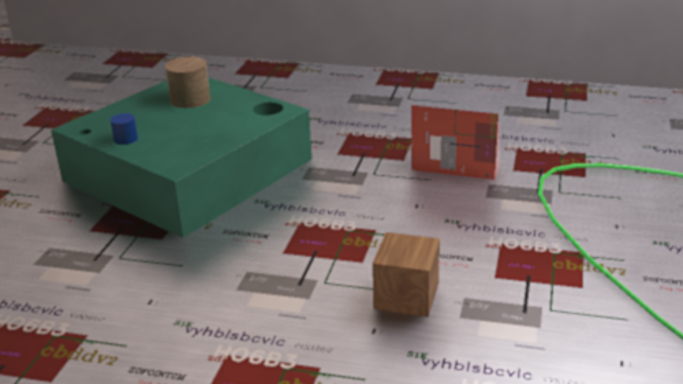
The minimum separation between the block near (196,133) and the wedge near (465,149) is 96 millimetres.
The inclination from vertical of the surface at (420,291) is 0°.
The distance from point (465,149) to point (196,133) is 239 millimetres.
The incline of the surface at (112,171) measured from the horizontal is 90°.
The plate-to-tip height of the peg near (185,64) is 36 millimetres.
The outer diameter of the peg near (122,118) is 20 millimetres.
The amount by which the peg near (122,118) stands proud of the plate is 20 millimetres.
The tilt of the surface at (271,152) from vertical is 0°.
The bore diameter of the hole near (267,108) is 29 millimetres.
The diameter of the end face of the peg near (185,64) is 37 millimetres.
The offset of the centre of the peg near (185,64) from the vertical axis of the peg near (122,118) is 90 millimetres.
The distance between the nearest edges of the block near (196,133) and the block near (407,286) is 167 millimetres.
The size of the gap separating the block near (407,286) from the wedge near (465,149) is 164 millimetres.
